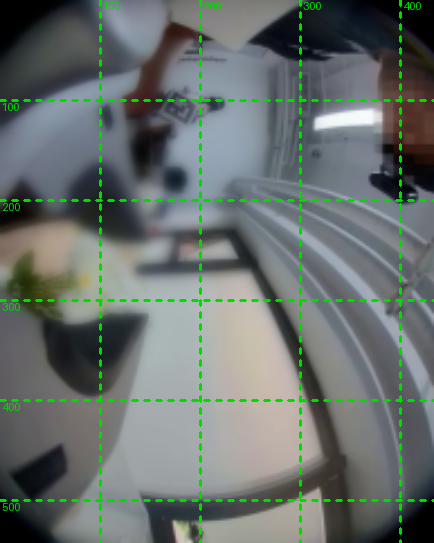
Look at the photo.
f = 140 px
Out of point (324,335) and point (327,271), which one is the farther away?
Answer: point (327,271)
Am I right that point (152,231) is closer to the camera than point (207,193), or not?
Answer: Yes.
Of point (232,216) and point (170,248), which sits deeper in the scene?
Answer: point (232,216)
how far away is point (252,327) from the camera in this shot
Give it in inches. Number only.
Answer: 34.1
